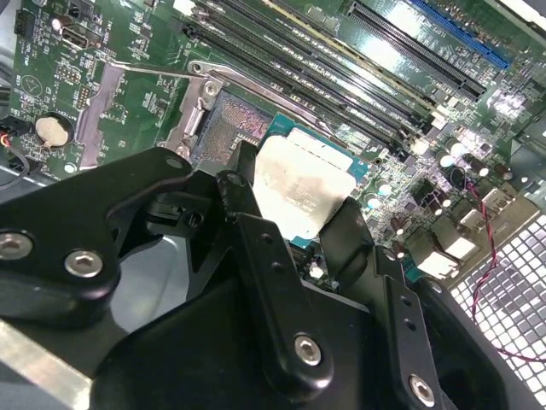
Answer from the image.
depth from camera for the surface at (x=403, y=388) Somewhere near 6.6 centimeters.
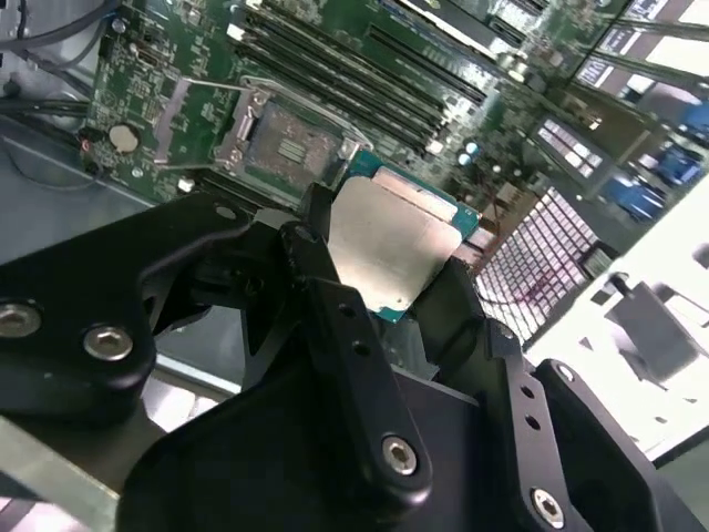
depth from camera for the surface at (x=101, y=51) Somewhere near 28.9 centimeters.
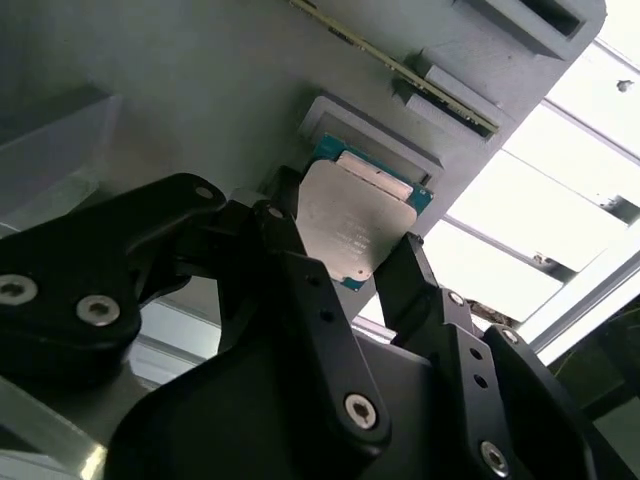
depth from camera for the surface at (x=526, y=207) Somewhere near 18.1 centimeters.
